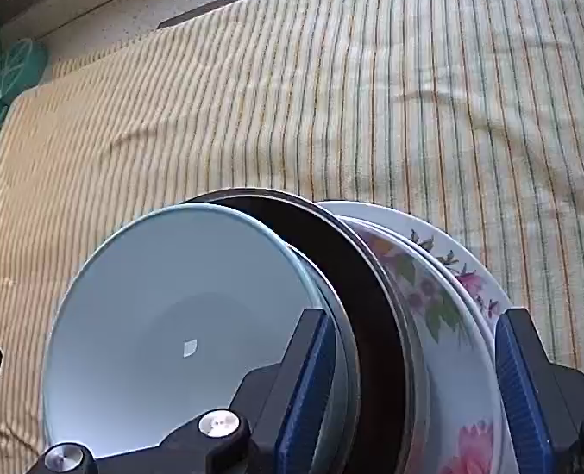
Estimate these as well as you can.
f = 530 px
* **point (442, 375) depth:** 18.6 centimeters
* **camera depth of point (21, 131):** 50.3 centimeters
* **depth reading for point (547, 149):** 24.0 centimeters
* **viewer distance to point (416, 386):** 13.8 centimeters
* **point (195, 229) depth (from camera):** 17.1 centimeters
